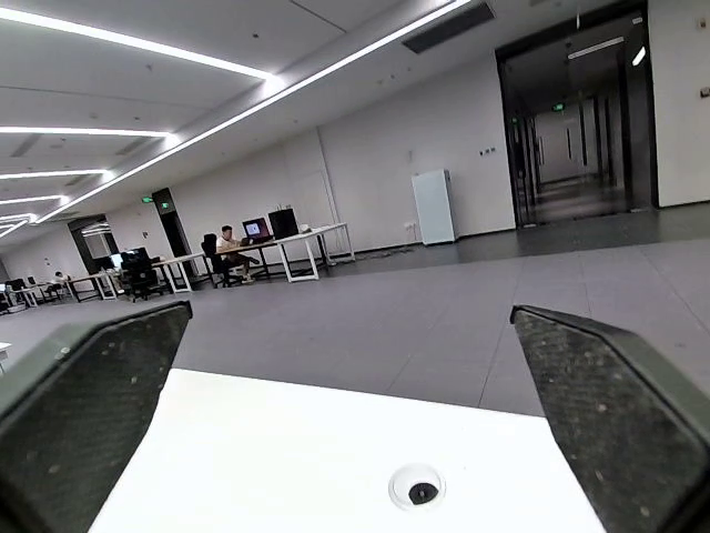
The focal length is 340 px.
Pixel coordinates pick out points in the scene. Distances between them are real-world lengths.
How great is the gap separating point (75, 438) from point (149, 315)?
0.03m

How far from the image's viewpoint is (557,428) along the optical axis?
77mm

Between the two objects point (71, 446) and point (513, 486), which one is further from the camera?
point (513, 486)

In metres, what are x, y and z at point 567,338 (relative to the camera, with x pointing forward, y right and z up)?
(0.074, 0.047, -0.011)

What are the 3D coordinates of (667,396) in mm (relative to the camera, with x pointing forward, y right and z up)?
(52, 49, -17)

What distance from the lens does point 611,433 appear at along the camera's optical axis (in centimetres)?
6.2

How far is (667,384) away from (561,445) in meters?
0.03

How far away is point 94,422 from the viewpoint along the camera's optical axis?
6.2cm

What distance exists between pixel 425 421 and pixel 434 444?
0.04 m

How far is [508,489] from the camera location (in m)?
0.31

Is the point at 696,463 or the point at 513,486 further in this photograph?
the point at 513,486

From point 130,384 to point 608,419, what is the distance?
9.6 centimetres

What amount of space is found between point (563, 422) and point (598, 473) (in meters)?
0.01

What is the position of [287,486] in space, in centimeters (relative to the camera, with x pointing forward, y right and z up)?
(37.4, -7.2, -22.1)

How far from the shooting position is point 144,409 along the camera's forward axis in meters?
0.08

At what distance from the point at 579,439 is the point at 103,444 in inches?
3.76

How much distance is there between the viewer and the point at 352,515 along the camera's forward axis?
320mm

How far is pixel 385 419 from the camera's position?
1.463 feet

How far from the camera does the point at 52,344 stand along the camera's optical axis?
0.06 metres

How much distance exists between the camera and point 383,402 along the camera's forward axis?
48.3 centimetres
